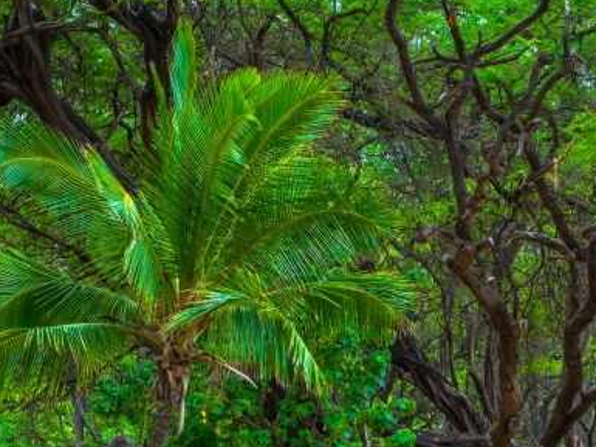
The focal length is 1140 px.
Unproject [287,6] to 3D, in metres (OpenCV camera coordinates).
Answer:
(-0.11, -2.04, 10.89)

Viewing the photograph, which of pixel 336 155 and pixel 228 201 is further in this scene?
pixel 336 155

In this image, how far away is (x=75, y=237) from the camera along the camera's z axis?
10.6m

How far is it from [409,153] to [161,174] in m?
5.36

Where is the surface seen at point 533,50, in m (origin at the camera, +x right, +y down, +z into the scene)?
(2.28, -1.68, 11.45)

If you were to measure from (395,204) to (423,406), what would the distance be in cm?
777

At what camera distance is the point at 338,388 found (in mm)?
12181

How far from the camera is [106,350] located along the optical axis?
32.7 feet

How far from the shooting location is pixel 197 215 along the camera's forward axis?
32.7 ft

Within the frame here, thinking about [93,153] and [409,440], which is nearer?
[93,153]

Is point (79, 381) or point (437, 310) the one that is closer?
point (79, 381)

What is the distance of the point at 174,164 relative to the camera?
1000 centimetres

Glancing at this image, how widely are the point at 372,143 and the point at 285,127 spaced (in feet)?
12.6

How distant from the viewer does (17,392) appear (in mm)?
10427

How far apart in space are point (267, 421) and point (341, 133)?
10.8ft

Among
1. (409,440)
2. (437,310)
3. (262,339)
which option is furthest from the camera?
(437,310)

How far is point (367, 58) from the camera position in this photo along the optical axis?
12.7 meters

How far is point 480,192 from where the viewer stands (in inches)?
340

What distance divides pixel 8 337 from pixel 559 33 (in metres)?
6.54

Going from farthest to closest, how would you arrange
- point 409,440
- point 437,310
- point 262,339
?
point 437,310, point 409,440, point 262,339

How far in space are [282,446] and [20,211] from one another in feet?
12.3

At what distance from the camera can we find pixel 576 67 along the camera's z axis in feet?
36.2

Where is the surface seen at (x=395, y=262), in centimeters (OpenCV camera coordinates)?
(117, 47, 1393)
